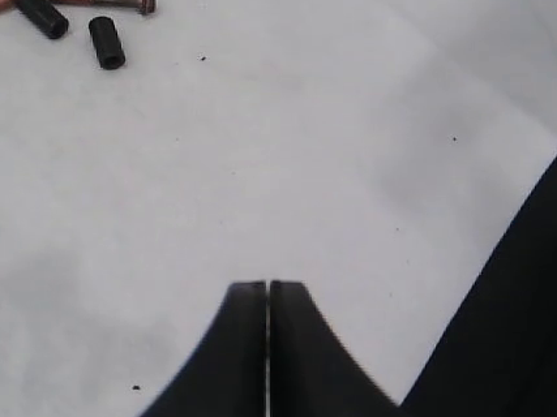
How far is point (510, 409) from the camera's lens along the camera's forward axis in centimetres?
41.6

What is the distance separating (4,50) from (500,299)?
0.377 m

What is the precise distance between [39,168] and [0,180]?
0.077 feet

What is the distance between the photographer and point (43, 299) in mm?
363

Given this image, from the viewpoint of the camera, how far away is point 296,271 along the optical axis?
16.46 inches

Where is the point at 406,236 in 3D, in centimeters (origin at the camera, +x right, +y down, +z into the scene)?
(8.9, 1.9, 45.6)

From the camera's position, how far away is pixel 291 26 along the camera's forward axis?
0.516 metres

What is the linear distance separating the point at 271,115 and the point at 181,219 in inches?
4.39

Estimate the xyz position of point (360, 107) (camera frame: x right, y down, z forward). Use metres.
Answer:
(0.064, -0.079, 0.498)

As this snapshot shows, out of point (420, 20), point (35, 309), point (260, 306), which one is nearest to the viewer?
point (260, 306)

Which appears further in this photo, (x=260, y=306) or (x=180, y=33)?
(x=180, y=33)

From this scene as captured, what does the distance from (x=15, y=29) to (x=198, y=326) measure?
9.53 inches

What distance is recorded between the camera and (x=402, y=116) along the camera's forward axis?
0.507m

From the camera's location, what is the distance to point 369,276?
0.432m

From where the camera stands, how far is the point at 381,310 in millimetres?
423

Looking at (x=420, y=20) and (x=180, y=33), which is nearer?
(x=180, y=33)

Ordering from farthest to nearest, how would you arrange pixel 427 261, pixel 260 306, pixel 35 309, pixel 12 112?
pixel 427 261
pixel 12 112
pixel 35 309
pixel 260 306

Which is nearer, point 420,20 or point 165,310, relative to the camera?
point 165,310

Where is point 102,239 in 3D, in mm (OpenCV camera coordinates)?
(-106, 18, 388)

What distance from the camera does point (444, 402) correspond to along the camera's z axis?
16.00 inches

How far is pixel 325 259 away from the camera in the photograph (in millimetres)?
428

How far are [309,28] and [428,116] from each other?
0.395 ft

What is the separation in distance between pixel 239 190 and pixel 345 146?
9.4cm
